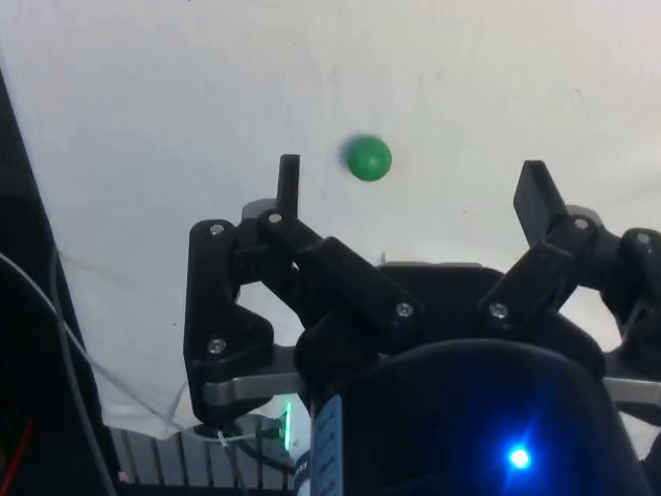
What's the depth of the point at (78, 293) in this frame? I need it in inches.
Depth: 30 inches.

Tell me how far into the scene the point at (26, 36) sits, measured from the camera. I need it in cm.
Approximately 57 centimeters.

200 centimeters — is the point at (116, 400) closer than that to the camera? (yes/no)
yes

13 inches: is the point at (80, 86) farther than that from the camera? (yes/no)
yes

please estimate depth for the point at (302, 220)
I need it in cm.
The camera is 69 centimeters from the point at (302, 220).

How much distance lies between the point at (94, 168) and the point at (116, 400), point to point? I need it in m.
It's about 0.38 meters.

